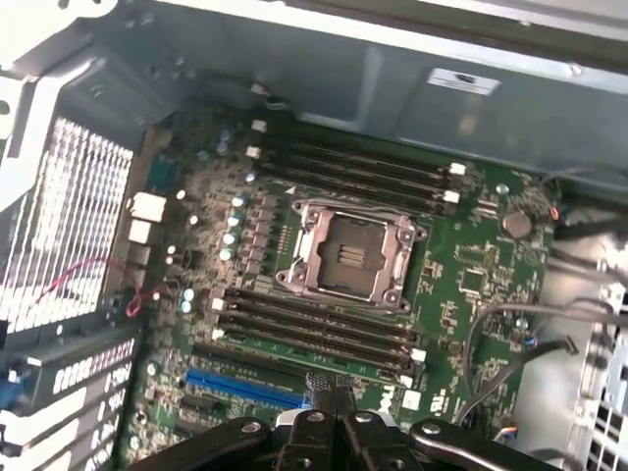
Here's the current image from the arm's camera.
Verify: pixel (19, 380) has smaller depth from the camera than the board at (470, 286).
[A] Yes [B] No
Answer: [A]
Given 50 cm, is the socket at (347, 251) nearer the camera than that?
[A] Yes [B] No
Answer: [A]
Which is closer: pixel (223, 415), pixel (29, 241)?
[A] pixel (29, 241) [B] pixel (223, 415)
Answer: [A]
How far does pixel (595, 235) lie from the point of view of this shot?
[A] 8.8 cm [B] 30.1 cm [C] 55.8 cm [D] 16.3 cm
Answer: [B]
Depth to pixel (277, 249), please.
[A] 101.9 cm [B] 55.1 cm [C] 188.3 cm [D] 29.8 cm
Answer: [D]
Which one is closer up, pixel (39, 245) or pixel (94, 411)?
[A] pixel (39, 245) [B] pixel (94, 411)
Answer: [A]
